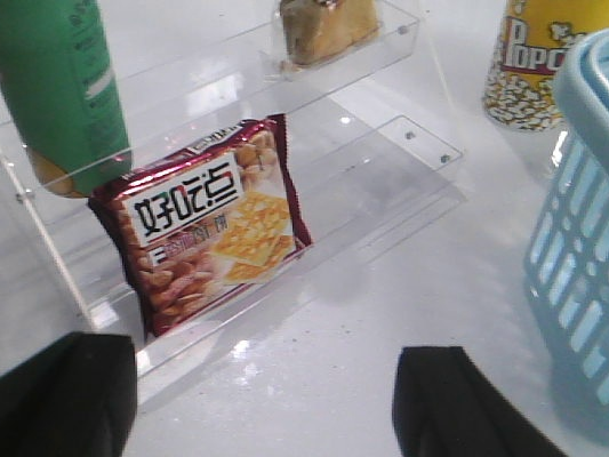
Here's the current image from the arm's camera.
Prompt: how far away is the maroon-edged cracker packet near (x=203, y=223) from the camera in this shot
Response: Around 0.374 m

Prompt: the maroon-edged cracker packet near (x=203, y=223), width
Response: Around 0.137 m

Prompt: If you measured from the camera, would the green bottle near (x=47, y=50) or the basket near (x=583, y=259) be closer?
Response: The green bottle

